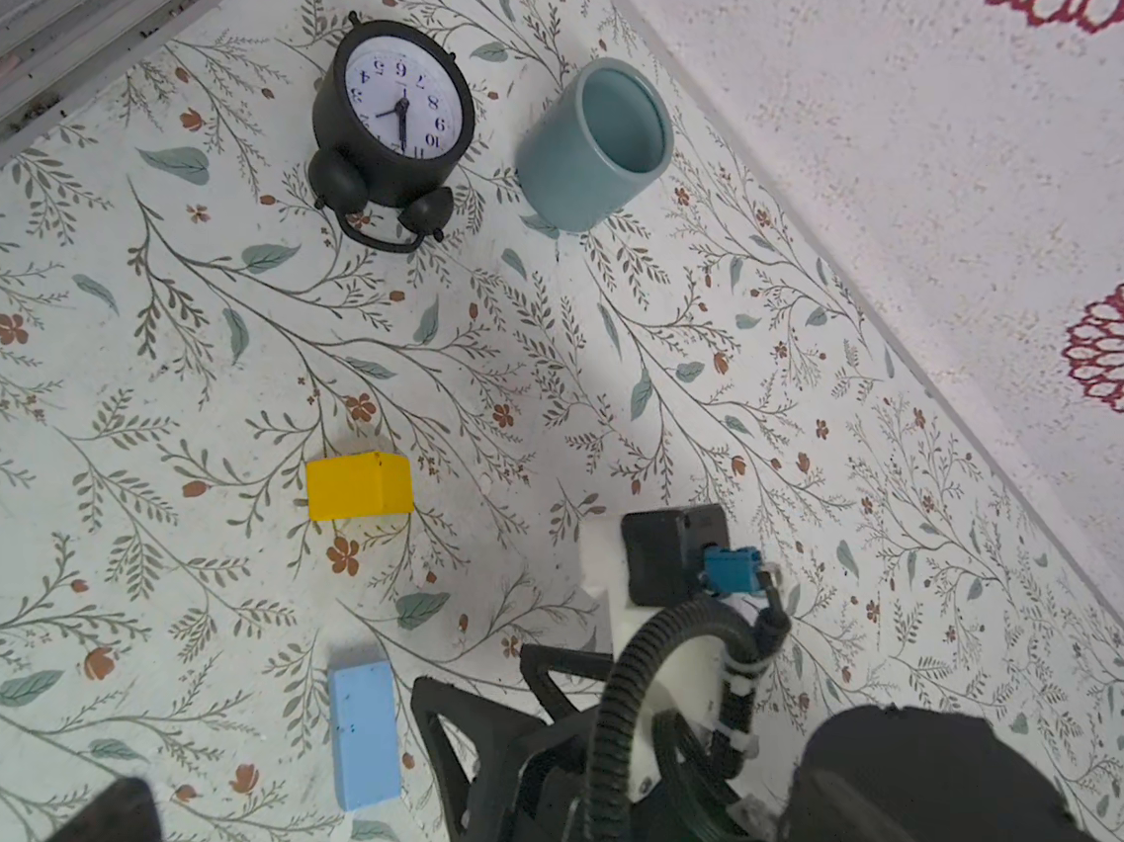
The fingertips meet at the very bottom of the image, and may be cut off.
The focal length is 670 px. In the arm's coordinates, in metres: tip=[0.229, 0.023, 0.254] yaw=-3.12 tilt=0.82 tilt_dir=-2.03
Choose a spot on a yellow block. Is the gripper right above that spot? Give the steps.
Yellow block: pixel (357, 484)
Going straight down, the gripper lands at: (239, 675)
Gap right in the picture ~ 0.047 m
Gap up in the picture ~ 0.085 m
Picture right, in the arm's axes = (cos(yaw), sin(yaw)) = (cos(-3.12), sin(-3.12)) = (-1.000, -0.022)
Picture up, in the arm's axes = (-sin(yaw), cos(yaw)) = (0.022, -1.000)
Move = gap right * picture right + gap up * picture up = 0.047 * (-1.000, -0.022) + 0.085 * (0.022, -1.000) = (-0.045, -0.086) m
New position = tip + move = (0.229, 0.023) + (-0.045, -0.086) = (0.184, -0.063) m
Distance to move = sqrt((-0.045)**2 + (-0.086)**2) = 0.097 m
Lined up (within 0.02 m)? 0.097 >= 0.02, so no
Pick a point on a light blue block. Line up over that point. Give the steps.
Light blue block: pixel (357, 686)
Going straight down, the gripper lands at: (239, 675)
Gap right in the picture ~ 0.052 m
Gap up in the picture ~ -0.006 m
Picture right, in the arm's axes = (cos(yaw), sin(yaw)) = (cos(-3.12), sin(-3.12)) = (-1.000, -0.022)
Picture up, in the arm's axes = (-sin(yaw), cos(yaw)) = (0.022, -1.000)
Move = gap right * picture right + gap up * picture up = 0.052 * (-1.000, -0.022) + (-0.006) * (0.022, -1.000) = (-0.052, 0.005) m
New position = tip + move = (0.229, 0.023) + (-0.052, 0.005) = (0.177, 0.028) m
Distance to move = sqrt((-0.052)**2 + 0.005**2) = 0.052 m
Already lined up (within 0.02 m)? 0.052 >= 0.02, so no
